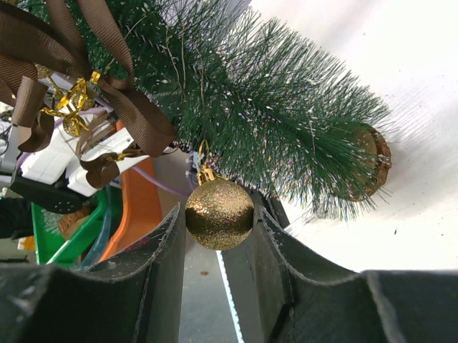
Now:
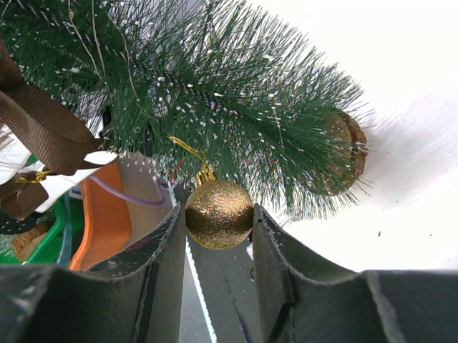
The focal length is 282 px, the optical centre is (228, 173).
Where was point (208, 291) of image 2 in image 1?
[233, 277]
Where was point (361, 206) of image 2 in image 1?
[379, 211]
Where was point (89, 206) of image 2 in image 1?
[127, 194]
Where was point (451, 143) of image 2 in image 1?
out of view
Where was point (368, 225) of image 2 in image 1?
[387, 229]
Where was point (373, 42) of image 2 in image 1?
[403, 66]
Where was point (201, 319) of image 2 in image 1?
[225, 303]
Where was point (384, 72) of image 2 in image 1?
[412, 94]
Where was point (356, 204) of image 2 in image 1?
[375, 209]
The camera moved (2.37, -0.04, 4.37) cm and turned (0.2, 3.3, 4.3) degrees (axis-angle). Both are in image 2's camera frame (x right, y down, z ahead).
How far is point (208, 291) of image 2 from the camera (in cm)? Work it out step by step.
Same point in image 1: (233, 277)
Lens distortion: small
Corrected for the turn = (233, 277) rotated by (-0.2, -3.3, -4.3) degrees = (225, 278)
Parallax in x = 225 - 208 = 17 px
Pixels from centre = 225 - 228 = -3 px
Depth = (focal length * move right - pixels from centre * move ahead) / parallax = (282 * 2.37 - (-3) * 4.37) / 17 = (668.34 - (-13.11)) / 17 = 681.45 / 17 = 40.1 cm
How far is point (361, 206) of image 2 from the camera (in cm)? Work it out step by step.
Same point in image 1: (379, 211)
Lens distortion: small
Corrected for the turn = (379, 211) rotated by (-0.2, -3.3, -4.3) degrees = (361, 200)
Parallax in y = 200 - 206 = -6 px, too small to triangulate
Depth by eye: about 27.4 cm
